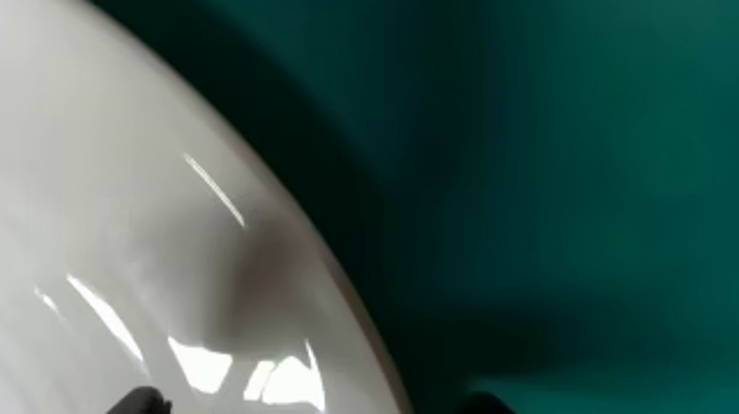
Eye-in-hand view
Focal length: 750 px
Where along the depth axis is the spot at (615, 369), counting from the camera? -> 11.0 cm
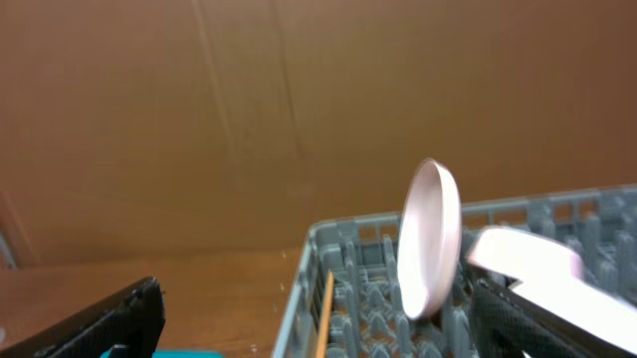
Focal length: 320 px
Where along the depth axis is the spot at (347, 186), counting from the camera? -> 63.4 cm
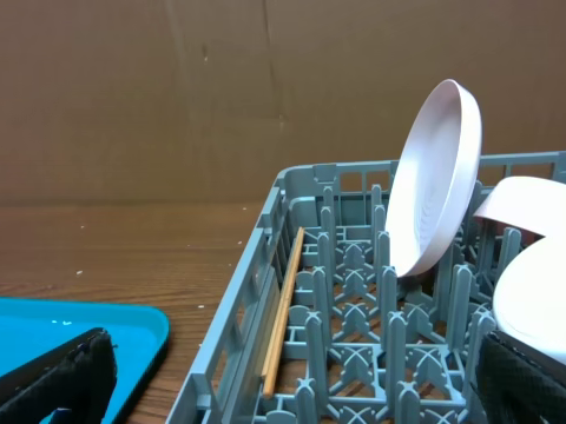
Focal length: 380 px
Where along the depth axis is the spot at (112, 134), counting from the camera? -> 66.8 cm
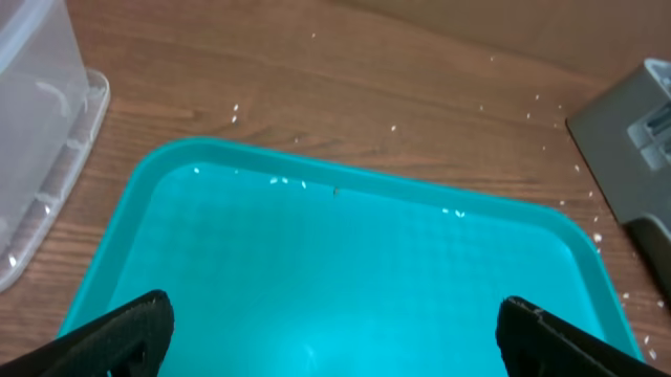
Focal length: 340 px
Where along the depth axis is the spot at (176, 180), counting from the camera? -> 26.1 cm
